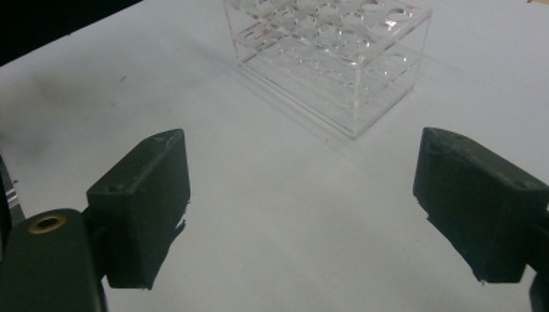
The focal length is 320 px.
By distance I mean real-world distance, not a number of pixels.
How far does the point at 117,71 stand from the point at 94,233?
33.4cm

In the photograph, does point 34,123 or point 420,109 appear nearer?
point 420,109

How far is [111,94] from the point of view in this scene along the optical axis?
32.8 centimetres

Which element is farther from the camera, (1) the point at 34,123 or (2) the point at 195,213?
(1) the point at 34,123

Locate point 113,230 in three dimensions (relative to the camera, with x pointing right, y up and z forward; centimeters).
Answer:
(-3.5, -1.6, 7.0)

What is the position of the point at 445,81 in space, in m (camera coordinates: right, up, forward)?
(0.151, 0.066, 0.275)

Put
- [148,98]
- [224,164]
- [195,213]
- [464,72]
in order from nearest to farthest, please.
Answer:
[195,213] → [224,164] → [464,72] → [148,98]

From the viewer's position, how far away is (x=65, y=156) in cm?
28.4

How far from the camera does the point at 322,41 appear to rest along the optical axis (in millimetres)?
219

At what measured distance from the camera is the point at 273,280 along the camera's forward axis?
0.638 feet

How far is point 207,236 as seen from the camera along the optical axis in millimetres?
218

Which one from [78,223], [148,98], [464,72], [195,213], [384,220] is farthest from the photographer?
[148,98]

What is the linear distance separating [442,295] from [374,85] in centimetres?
15.6

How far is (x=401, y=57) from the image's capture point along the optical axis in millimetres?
253

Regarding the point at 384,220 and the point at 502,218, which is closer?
the point at 502,218

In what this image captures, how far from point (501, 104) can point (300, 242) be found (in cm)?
19.8

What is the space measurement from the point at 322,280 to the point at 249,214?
0.216 ft

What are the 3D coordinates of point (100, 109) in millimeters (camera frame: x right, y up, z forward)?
(-173, 47, 317)

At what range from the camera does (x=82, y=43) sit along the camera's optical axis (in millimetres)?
401

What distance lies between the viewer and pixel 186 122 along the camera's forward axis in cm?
28.9

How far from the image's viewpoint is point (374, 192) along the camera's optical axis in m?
0.220

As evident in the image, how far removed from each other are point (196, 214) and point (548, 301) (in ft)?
0.654

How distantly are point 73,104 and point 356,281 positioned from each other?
316mm
